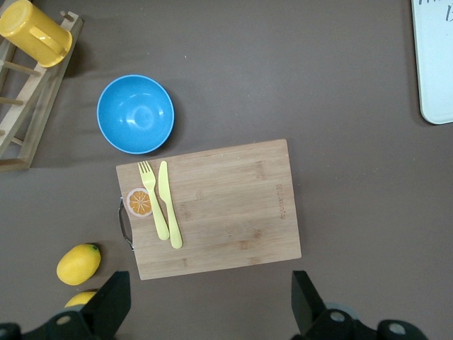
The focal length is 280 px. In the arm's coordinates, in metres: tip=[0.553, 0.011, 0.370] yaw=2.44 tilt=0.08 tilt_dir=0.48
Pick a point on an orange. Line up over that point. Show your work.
Orange: pixel (137, 201)
Going straight down, the gripper lands at: (229, 175)
Gap right in the image ≈ -0.176 m
Gap up in the image ≈ -0.048 m
Image right, in the arm's axes = (cos(yaw), sin(yaw)) = (cos(2.44), sin(2.44)) = (-0.764, 0.645)
Image up, in the arm's axes = (-sin(yaw), cos(yaw)) = (-0.645, -0.764)
Move = gap right × image right + gap up × image up = -0.176 × (-0.764, 0.645) + (-0.048) × (-0.645, -0.764) = (0.165, -0.077) m
Goal = tip + move = (0.553, 0.011) + (0.165, -0.077) = (0.718, -0.066) m
Distance to move = √(0.165² + (-0.077)²) = 0.182 m
Lined up to begin with (within 0.02 m)? 0.182 ≥ 0.02, so no
